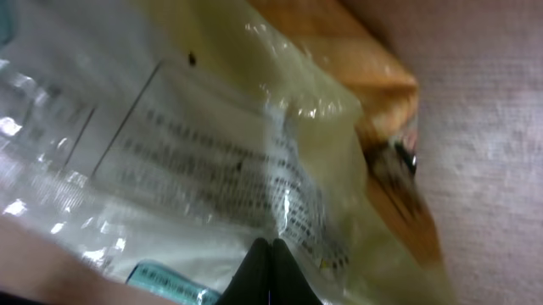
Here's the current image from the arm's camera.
Query: checking depth order, the point at (x=168, y=267) or the point at (x=75, y=263) nearer the camera?
a) the point at (x=75, y=263) b) the point at (x=168, y=267)
Result: b) the point at (x=168, y=267)
Query: checking depth order, the point at (x=220, y=43) or the point at (x=240, y=235) nearer the camera?
a) the point at (x=240, y=235) b) the point at (x=220, y=43)
Result: b) the point at (x=220, y=43)
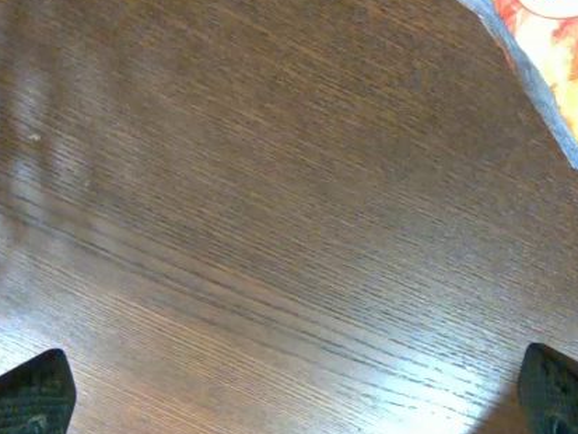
Query: checking depth order, the point at (x=214, y=406) or the point at (x=381, y=56) nearer the camera?
a) the point at (x=214, y=406) b) the point at (x=381, y=56)
Result: b) the point at (x=381, y=56)
Query: checking depth order, the point at (x=287, y=388) or the point at (x=337, y=178) nearer the camera?
a) the point at (x=337, y=178) b) the point at (x=287, y=388)
Result: a) the point at (x=337, y=178)
